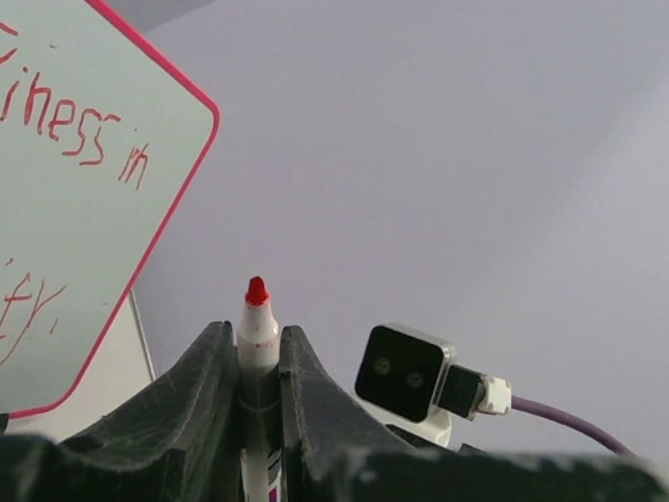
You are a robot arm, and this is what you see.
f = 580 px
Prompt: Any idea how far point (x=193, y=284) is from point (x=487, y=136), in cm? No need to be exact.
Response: About 44 cm.

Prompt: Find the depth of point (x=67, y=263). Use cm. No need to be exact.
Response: About 37 cm.

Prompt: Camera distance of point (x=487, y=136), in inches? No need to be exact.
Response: About 30 in.

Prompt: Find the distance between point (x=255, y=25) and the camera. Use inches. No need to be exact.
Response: About 33 in.

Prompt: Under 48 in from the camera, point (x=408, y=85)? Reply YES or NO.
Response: YES.

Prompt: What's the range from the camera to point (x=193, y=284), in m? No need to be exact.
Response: About 0.79 m.

